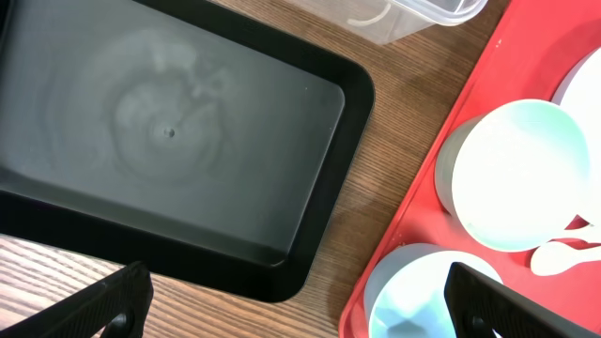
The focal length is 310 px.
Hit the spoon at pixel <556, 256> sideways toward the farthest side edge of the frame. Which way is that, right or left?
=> left
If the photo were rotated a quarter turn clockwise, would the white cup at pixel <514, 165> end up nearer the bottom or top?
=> bottom
